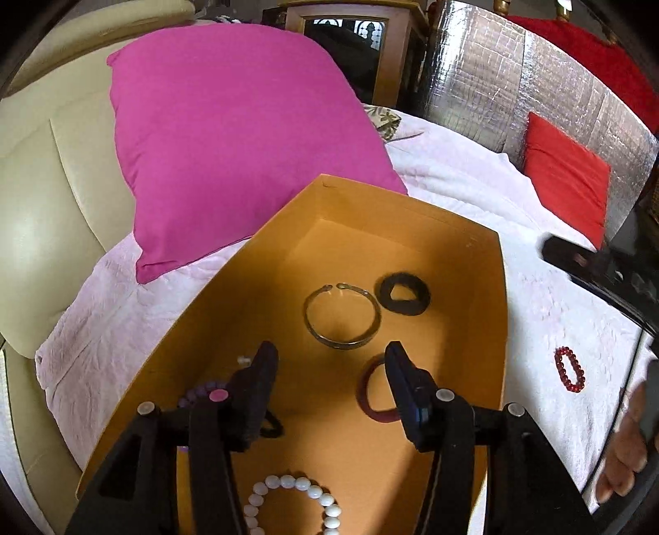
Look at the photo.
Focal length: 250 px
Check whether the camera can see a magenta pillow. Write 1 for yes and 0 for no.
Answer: 1
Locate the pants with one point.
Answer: No pants in view
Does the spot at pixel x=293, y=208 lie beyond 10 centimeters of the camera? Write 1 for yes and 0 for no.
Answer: 1
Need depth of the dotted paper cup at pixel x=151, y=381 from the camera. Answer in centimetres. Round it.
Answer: Not in the image
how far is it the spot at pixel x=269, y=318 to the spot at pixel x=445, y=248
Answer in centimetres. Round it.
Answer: 19
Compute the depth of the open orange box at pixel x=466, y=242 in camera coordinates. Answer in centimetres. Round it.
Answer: 23
